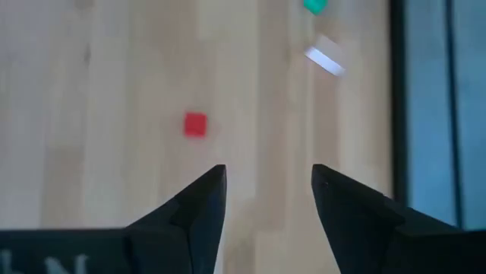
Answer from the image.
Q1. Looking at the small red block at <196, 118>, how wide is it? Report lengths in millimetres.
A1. 31 mm

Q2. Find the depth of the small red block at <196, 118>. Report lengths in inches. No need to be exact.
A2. 14 in

